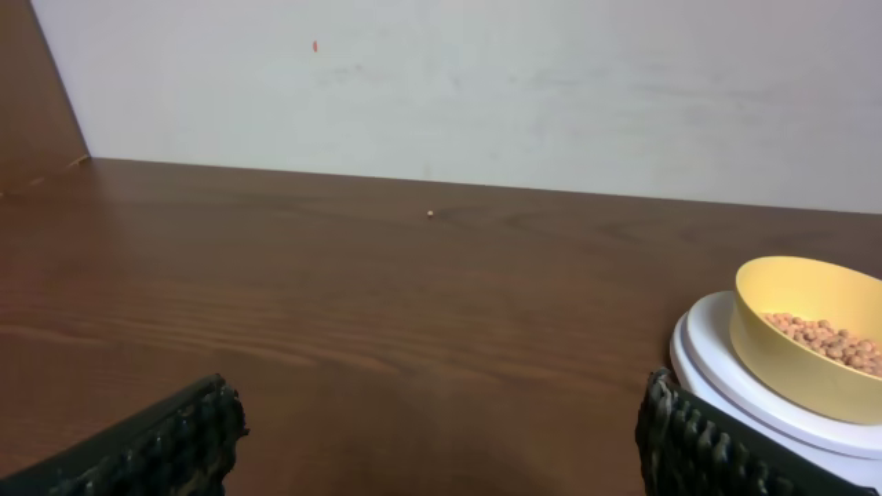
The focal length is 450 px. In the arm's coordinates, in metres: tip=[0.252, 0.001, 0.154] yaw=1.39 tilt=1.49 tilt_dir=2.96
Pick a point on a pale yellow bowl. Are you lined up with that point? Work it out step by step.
Pale yellow bowl: pixel (816, 290)
Going straight down, the gripper lands: below the image
Offset right in the image ≈ 0.265 m
Offset up in the image ≈ 0.190 m
Image right, in the arm's axes = (cos(yaw), sin(yaw)) = (cos(1.39), sin(1.39)) = (0.180, 0.984)
Image up, in the arm's axes = (-sin(yaw), cos(yaw)) = (-0.984, 0.180)
Move = offset right × image right + offset up × image up = 0.265 × (0.180, 0.984) + 0.190 × (-0.984, 0.180) = (-0.139, 0.295) m
Target = tip + move = (0.252, 0.001) + (-0.139, 0.295) = (0.113, 0.296) m
Length of the move = √((-0.139)² + 0.295²) = 0.326 m
Lined up (within 0.02 m)? 0.326 ≥ 0.02, so no
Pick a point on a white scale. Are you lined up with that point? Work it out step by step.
White scale: pixel (841, 445)
Going straight down, the gripper lands: below the image
Offset right in the image ≈ 0.224 m
Offset up in the image ≈ 0.092 m
Image right, in the arm's axes = (cos(yaw), sin(yaw)) = (cos(1.39), sin(1.39)) = (0.180, 0.984)
Image up, in the arm's axes = (-sin(yaw), cos(yaw)) = (-0.984, 0.180)
Move = offset right × image right + offset up × image up = 0.224 × (0.180, 0.984) + 0.092 × (-0.984, 0.180) = (-0.050, 0.237) m
Target = tip + move = (0.252, 0.001) + (-0.050, 0.237) = (0.202, 0.238) m
Length of the move = √((-0.050)² + 0.237²) = 0.242 m
Lined up (within 0.02 m)? 0.242 ≥ 0.02, so no
